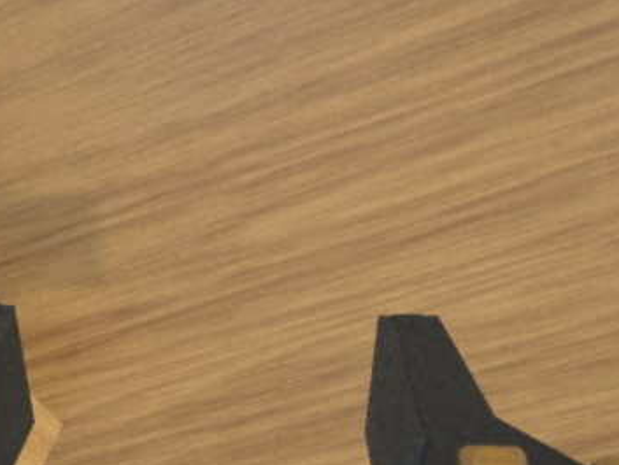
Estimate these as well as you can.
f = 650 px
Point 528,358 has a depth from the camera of 6.2 inches.
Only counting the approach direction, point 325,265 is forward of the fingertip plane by 2.0 inches.
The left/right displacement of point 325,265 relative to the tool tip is 0.9 inches to the right.
